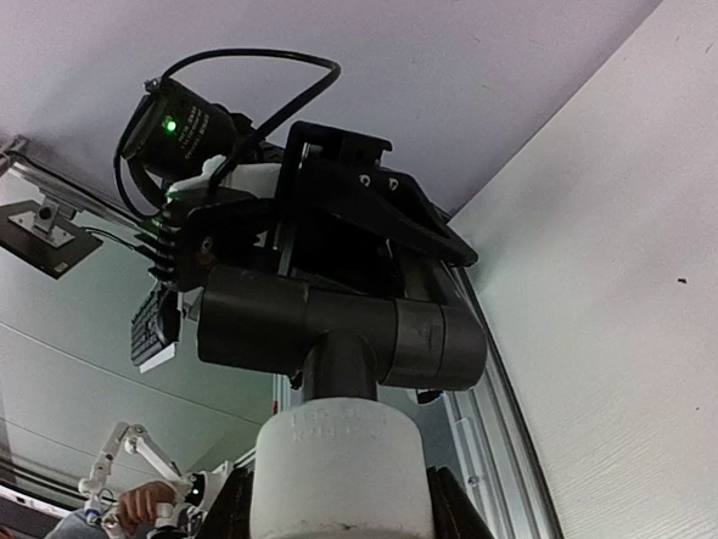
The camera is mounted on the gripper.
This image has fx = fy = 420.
The depth of the spot at pixel (527, 421) is 44cm.
The distance from the camera to the spot at pixel (572, 168) exceeds that to the spot at pixel (208, 295) by 43cm.
The camera is separated from the spot at pixel (65, 344) by 142cm.
When the spot at pixel (116, 393) and the spot at pixel (312, 330) are compared by distance to the camera, the closer is the spot at pixel (312, 330).
In this image, the depth of the spot at pixel (167, 420) is roughly 183cm.
